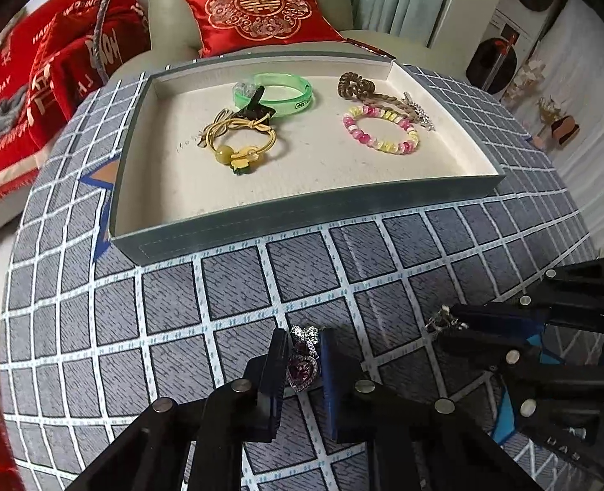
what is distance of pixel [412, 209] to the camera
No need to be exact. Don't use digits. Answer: Eighteen centimetres.
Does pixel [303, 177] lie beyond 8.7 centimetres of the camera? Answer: Yes.
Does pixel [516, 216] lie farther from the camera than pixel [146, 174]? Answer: Yes.
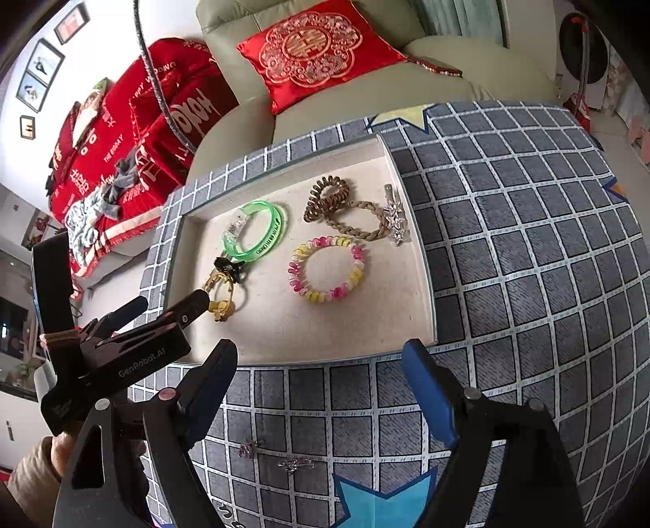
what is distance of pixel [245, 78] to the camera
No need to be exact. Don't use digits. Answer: Sixty-eight centimetres.
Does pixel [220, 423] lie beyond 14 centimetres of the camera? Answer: Yes.
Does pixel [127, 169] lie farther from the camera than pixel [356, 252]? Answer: Yes.
